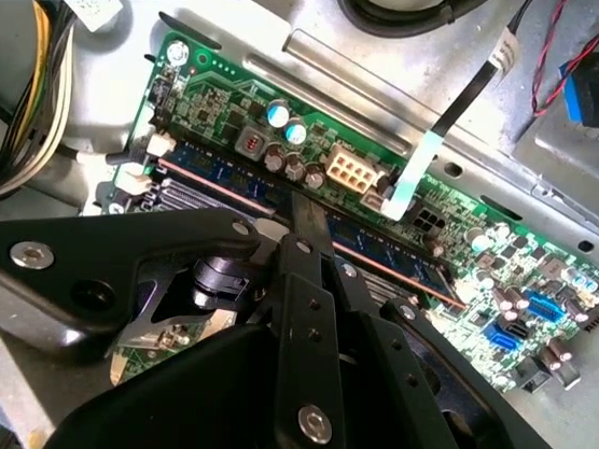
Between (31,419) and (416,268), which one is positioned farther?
(416,268)

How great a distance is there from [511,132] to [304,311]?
6.05 inches

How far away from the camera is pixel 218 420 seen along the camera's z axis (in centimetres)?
6.3

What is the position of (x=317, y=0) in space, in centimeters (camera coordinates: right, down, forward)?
(0.7, -8.6, 16.5)

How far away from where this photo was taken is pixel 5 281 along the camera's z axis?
61 millimetres

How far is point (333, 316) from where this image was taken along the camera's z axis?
0.091 meters

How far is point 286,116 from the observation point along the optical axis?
6.41 inches

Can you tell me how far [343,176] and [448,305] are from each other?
0.096 meters

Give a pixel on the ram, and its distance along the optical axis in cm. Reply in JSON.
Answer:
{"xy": [221, 176], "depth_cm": 15.9}

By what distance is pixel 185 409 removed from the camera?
62 millimetres

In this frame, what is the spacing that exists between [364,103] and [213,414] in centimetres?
14.6

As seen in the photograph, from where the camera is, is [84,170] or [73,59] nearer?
[73,59]

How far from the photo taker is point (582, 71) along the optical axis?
0.447 ft

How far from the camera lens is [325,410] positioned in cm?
6.5

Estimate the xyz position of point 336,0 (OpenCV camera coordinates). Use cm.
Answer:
(1.4, -8.6, 16.5)

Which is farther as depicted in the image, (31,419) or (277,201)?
(277,201)

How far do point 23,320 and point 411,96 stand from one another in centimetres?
16.6

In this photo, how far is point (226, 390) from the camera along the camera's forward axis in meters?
0.069
